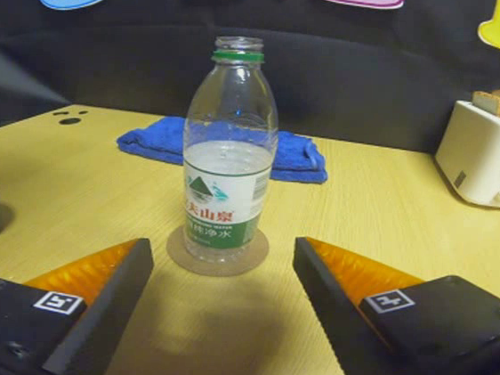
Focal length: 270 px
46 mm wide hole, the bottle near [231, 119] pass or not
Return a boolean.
false
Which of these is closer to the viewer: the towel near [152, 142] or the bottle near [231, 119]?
bottle
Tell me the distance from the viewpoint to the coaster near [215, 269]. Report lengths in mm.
210
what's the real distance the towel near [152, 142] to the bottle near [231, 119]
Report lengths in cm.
28.8
